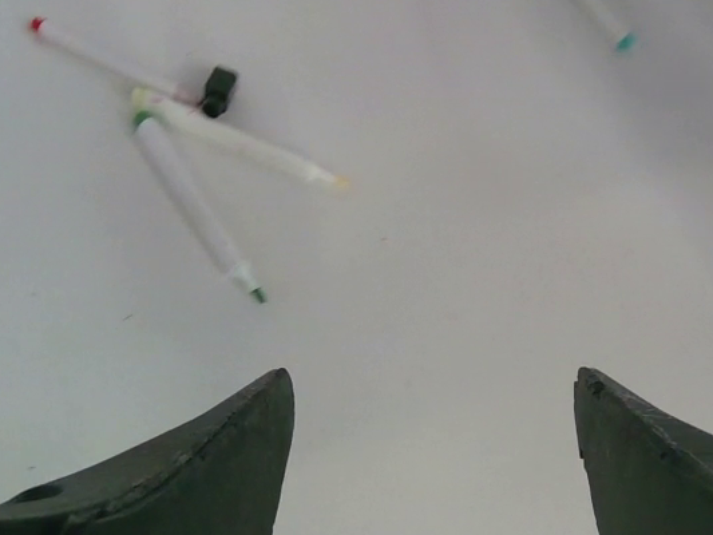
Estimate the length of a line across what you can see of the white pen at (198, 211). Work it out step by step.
True span: about 10.7 cm
Endpoints: (137, 114), (250, 294)
Span in the image = sqrt((250 - 137)^2 + (294 - 114)^2) = 213 px
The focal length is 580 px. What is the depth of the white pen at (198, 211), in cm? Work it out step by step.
Distance from the camera = focal length * true span / span in the image = 580 * 10.7 / 213 = 29.1 cm
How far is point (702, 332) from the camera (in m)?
0.368
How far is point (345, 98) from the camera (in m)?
0.334
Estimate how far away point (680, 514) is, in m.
0.085
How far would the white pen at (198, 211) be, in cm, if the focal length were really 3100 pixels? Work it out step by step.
Distance from the camera = focal length * true span / span in the image = 3100 * 10.7 / 213 = 155.7 cm
